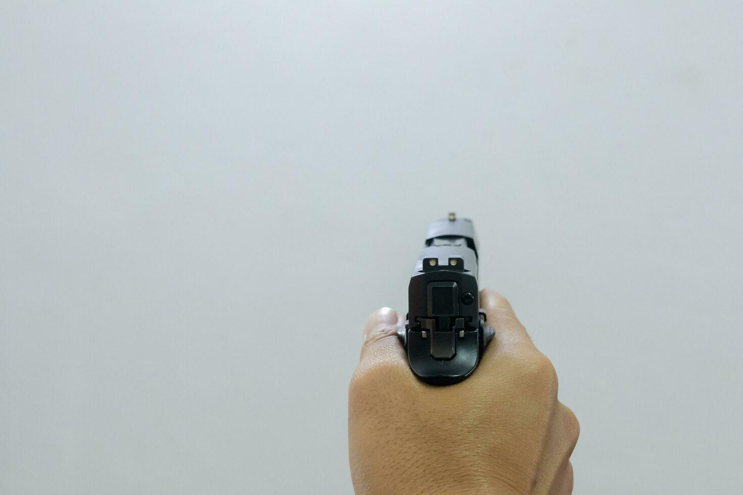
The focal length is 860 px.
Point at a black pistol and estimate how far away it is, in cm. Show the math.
Location: (446, 305)
Edge pixels: (441, 384), (450, 213)
Apparent size = sqrt((450 - 441)**2 + (384 - 213)**2) = 171 px
Actual size ~ 7.5 cm
Distance = focal length * actual size / apparent size = 860 * 7.5 / 171 = 37.7 cm
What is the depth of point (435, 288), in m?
0.369
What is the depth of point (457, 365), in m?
0.377
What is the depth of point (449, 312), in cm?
36.9
